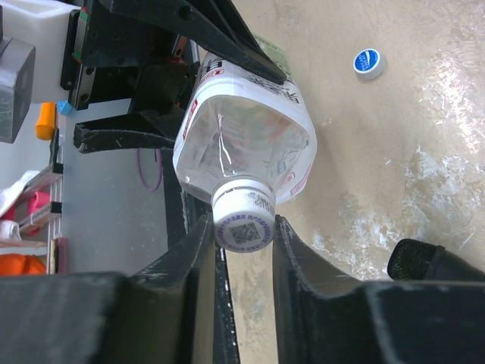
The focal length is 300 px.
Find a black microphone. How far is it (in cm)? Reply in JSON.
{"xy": [417, 261], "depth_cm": 24.4}
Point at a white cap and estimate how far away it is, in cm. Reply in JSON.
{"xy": [243, 202], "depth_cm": 13.2}
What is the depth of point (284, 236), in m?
0.112
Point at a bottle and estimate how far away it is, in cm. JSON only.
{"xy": [245, 151], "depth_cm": 15.9}
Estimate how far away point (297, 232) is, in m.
0.361
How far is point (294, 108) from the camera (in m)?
0.177
